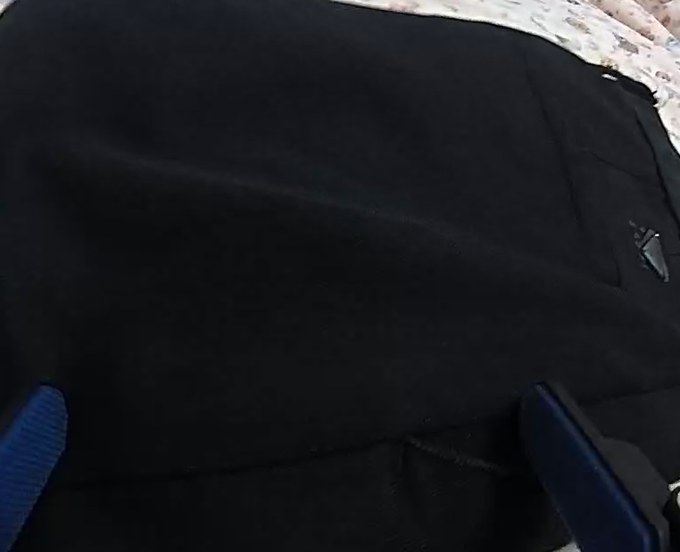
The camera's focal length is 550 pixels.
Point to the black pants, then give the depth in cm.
column 298, row 297, 12 cm
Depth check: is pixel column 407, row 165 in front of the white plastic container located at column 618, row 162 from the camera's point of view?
no white plastic container in view
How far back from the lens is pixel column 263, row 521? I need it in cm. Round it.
about 10 cm
